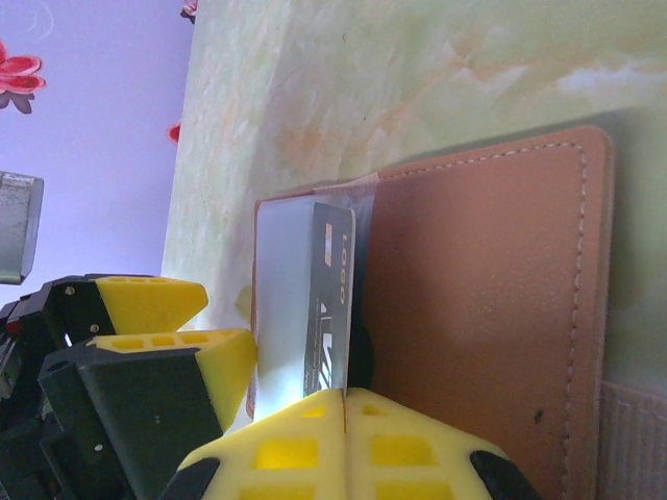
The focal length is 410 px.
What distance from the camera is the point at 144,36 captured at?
0.561 metres

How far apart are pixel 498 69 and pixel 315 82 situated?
0.102 meters

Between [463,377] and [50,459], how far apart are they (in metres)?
0.133

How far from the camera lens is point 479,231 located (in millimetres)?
81

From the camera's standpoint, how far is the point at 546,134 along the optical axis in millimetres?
72

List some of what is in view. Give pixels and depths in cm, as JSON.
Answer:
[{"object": "black card", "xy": [331, 302], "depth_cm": 11.0}]

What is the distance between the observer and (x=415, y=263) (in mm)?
97

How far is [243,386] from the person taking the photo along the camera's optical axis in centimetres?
16.5

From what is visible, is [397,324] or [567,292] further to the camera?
[397,324]

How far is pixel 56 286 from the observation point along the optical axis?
0.223 m

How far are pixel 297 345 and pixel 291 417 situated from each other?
54mm

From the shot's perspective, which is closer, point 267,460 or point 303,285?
point 267,460

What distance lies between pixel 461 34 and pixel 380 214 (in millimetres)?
50

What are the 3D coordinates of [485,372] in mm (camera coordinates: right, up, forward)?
(29, -24, 78)

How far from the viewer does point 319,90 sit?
173 millimetres

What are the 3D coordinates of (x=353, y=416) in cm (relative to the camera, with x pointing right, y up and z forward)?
(0.3, -3.1, 7.7)

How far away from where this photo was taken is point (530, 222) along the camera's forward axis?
2.82 inches

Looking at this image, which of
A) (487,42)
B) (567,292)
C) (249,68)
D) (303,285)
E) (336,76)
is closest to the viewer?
(567,292)
